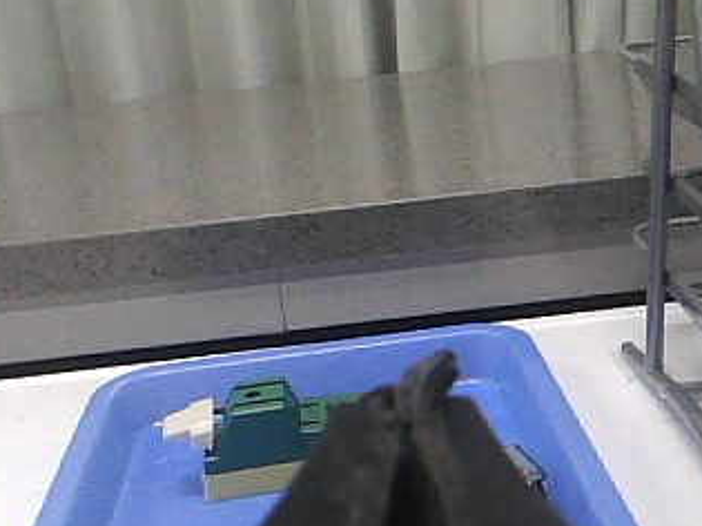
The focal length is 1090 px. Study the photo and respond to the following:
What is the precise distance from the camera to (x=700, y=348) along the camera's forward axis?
25.82 inches

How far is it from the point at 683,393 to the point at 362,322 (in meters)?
0.261

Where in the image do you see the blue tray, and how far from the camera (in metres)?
(110, 513), 0.567 metres

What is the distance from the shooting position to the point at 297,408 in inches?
22.88

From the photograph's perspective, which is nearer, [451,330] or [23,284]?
[451,330]

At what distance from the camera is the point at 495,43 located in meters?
1.290

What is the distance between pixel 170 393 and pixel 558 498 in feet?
0.841

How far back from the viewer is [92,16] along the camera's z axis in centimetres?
128.8

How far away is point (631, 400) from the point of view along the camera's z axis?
0.629 metres

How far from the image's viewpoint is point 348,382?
0.672 m

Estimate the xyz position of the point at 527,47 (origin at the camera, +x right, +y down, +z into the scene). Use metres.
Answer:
(0.211, -0.258, 1.295)

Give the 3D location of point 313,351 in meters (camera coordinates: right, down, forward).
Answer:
(-0.023, 0.054, 0.675)

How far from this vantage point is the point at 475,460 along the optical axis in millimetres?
101

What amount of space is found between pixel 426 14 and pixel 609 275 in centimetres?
61.5

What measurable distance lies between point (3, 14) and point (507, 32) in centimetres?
59.2

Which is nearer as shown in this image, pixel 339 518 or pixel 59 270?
pixel 339 518

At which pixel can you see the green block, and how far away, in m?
(261, 429), 0.563 m

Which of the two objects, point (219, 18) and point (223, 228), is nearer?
point (223, 228)

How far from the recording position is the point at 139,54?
50.69 inches
